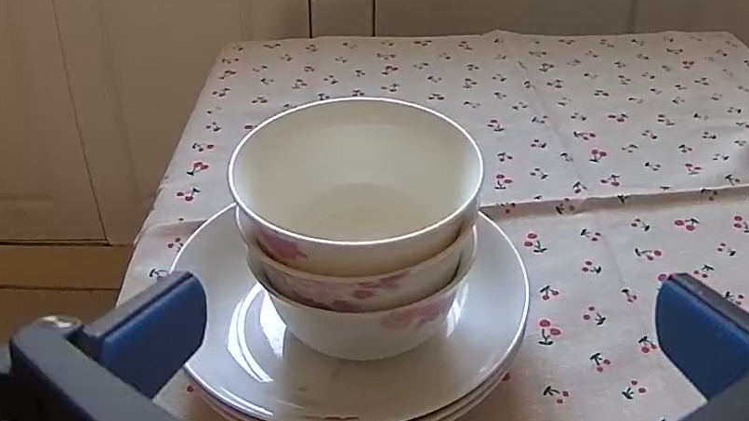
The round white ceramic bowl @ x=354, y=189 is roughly 10.8 cm across.
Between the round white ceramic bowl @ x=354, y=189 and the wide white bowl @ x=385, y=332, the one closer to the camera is the wide white bowl.
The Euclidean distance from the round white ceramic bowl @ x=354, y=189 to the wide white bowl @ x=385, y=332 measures 7.6 cm.
